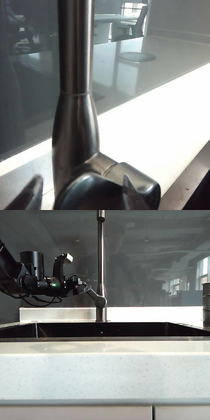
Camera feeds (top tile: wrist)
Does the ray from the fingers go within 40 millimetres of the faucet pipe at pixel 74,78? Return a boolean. true
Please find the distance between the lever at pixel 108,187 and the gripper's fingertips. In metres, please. The gap is 0.015 metres.
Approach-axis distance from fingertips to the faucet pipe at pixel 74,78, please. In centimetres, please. Estimated 7.8 centimetres.
